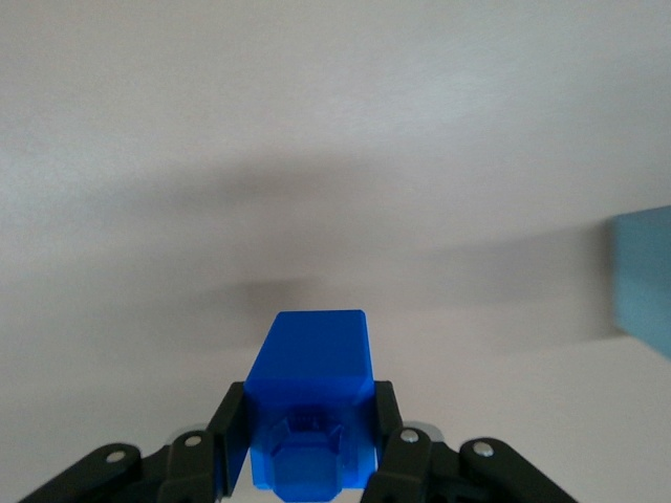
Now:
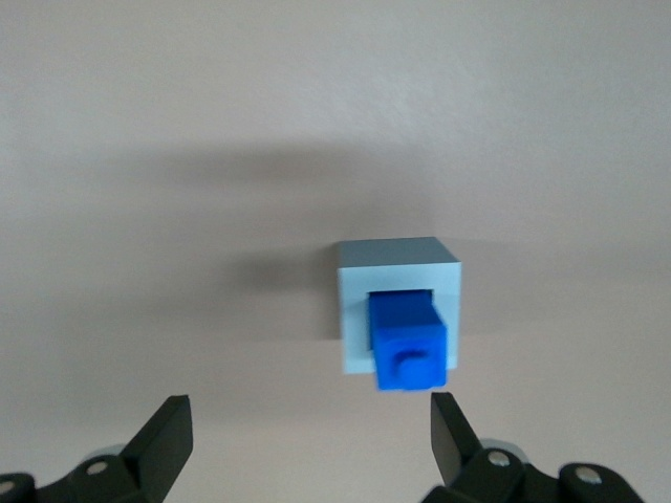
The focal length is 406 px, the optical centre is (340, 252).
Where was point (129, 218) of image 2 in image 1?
[356, 226]
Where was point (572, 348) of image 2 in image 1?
out of view
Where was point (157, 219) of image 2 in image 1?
[390, 222]
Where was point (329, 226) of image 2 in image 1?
[601, 201]
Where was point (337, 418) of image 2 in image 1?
[603, 435]
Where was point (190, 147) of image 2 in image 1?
[431, 126]
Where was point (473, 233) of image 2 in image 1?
out of view
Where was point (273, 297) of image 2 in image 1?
[530, 297]
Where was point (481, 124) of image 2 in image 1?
out of view
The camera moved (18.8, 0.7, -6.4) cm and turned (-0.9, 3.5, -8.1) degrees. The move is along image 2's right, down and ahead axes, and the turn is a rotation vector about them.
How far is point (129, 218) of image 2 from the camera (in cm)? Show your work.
Same point in image 1: (356, 226)
Lens distortion: small
Corrected for the turn = (356, 226) rotated by (0.9, -3.5, 8.1) degrees = (335, 220)
Disparity in x = 335 - 129 = 206 px
Pixels from centre = 335 - 340 = -5 px
Depth = (focal length * move right - pixels from centre * move ahead) / disparity = (406 * 18.8 - (-5) * (-6.4)) / 206 = (7632.8 - 32) / 206 = 7600.8 / 206 = 36.9 cm
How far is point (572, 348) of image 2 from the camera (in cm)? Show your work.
Same point in image 1: out of view, so can't triangulate
Depth: about 40.9 cm
